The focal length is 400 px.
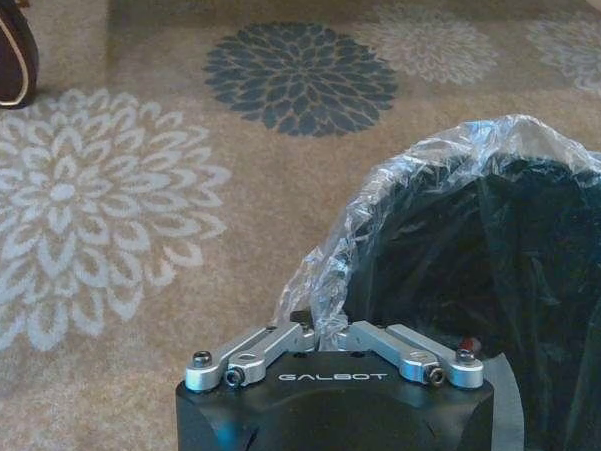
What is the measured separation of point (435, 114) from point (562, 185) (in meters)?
0.596

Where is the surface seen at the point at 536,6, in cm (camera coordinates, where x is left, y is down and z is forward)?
(-66.1, -61.4, 109.9)

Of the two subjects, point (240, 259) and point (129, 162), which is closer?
point (240, 259)

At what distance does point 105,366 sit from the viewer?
422mm

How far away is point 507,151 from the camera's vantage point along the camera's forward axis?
0.206 meters

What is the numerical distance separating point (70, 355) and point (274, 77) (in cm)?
57.8

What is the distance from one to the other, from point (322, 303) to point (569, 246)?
0.145 meters

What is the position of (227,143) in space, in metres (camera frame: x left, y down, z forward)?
(0.119, -0.133, 0.641)

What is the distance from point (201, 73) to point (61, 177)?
321mm

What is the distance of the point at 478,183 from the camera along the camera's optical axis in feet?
0.689

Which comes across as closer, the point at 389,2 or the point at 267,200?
the point at 267,200

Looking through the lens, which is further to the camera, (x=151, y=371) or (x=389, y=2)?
(x=389, y=2)

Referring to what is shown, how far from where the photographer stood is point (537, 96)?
0.833m

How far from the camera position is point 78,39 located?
0.753 metres

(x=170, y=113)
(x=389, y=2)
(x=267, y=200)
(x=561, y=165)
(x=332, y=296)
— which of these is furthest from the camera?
(x=389, y=2)

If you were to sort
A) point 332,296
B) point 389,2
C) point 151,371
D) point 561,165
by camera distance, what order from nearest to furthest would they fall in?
point 332,296
point 561,165
point 151,371
point 389,2

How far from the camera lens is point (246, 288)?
49.7 cm

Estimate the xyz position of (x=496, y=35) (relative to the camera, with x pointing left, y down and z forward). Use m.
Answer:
(-0.486, -0.471, 0.973)

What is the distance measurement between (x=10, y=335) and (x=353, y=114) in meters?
0.604

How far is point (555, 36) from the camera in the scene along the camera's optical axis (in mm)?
1008

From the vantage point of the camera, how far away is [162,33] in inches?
31.46

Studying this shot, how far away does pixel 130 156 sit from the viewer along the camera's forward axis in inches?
23.60

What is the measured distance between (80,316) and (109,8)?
696 millimetres
